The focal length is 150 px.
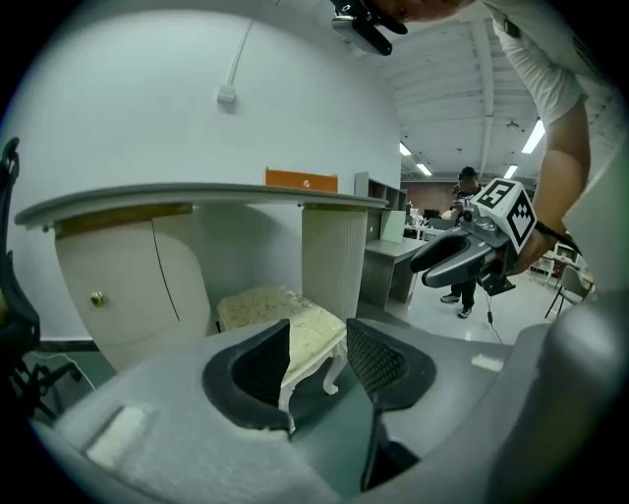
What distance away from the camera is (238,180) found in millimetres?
689

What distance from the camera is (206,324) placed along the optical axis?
14.71 inches

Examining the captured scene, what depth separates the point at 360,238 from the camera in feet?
1.919

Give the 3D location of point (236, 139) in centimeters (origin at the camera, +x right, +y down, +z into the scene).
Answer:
(-39.9, -56.6, 62.0)

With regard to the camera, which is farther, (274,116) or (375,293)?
(375,293)

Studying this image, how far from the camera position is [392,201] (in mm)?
1481

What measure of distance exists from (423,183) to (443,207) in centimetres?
116.1

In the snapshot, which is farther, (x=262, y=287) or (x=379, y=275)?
(x=379, y=275)

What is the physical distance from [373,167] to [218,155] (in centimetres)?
133.3

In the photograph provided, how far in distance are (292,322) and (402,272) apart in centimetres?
156.3

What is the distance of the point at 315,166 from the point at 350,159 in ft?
1.241

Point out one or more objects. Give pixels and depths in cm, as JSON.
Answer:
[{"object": "flat orange box", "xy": [300, 179], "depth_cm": 44.2}, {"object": "white curved worktop", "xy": [196, 194], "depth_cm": 19.6}]

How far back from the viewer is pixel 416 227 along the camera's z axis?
310.7 centimetres

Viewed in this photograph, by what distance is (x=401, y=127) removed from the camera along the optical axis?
2.284 m

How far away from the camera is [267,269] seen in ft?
2.911

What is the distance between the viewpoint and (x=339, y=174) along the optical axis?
1.077 metres

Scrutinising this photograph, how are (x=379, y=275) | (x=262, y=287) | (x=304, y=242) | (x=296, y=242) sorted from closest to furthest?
1. (x=262, y=287)
2. (x=304, y=242)
3. (x=296, y=242)
4. (x=379, y=275)

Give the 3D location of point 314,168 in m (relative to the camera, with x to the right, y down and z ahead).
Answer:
(0.010, -0.540, 0.940)
